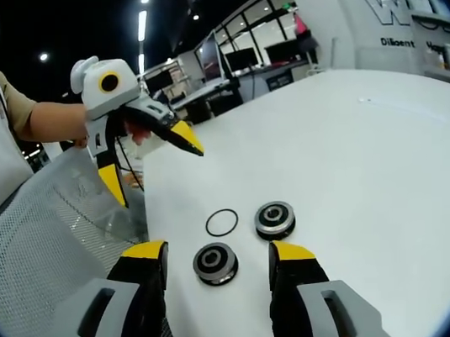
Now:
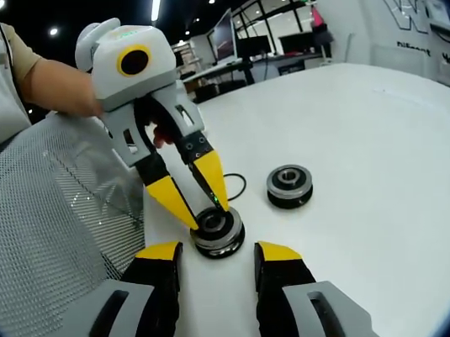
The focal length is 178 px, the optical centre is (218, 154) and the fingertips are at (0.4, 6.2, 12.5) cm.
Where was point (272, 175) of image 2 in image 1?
[259, 212]
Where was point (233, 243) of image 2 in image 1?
[229, 272]
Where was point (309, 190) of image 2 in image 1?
[292, 223]
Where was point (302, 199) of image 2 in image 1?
[287, 231]
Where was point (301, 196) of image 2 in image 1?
[286, 229]
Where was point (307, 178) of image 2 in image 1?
[289, 213]
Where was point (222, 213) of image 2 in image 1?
[217, 250]
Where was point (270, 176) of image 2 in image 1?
[257, 214]
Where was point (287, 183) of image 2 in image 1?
[272, 220]
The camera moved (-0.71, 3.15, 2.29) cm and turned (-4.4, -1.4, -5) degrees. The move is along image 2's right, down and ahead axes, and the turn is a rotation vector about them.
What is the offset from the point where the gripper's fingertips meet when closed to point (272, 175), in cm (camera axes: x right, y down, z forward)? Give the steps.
In image 1: (259, 212)
Lens distortion: too large to triangulate
Depth by eye ≈ 15.9 cm
Right of the camera ≈ 5.0 cm
Down from the camera ≈ 2.0 cm
Offset = (right, down, depth) - fingertips = (5.0, 2.0, 15.9) - (0.4, 6.2, 12.5) = (4.6, -4.2, 3.4) cm
If I closed now, would that point be between the fingertips? no
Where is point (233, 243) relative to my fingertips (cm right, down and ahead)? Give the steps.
In image 1: (229, 272)
Lens distortion: too large to triangulate
Depth by eye ≈ 11.8 cm
Right of the camera ≈ 1.1 cm
Down from the camera ≈ 6.5 cm
Offset = (right, down, depth) - fingertips = (1.1, 6.5, 11.8) - (0.4, 6.2, 12.5) = (0.7, 0.3, -0.7) cm
If I closed now, would that point be between the fingertips? yes
